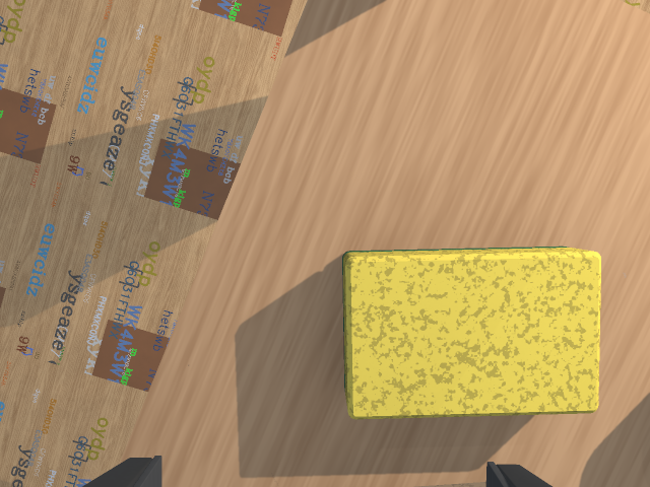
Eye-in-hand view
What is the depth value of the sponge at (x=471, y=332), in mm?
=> 199 mm
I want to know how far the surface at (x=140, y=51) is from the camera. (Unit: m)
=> 0.921 m
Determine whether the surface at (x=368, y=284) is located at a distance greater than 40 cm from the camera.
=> no
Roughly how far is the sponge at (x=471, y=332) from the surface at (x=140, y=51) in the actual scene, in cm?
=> 90.5 cm
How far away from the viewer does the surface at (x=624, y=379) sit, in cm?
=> 23.0 cm
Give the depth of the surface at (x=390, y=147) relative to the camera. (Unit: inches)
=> 8.7 in
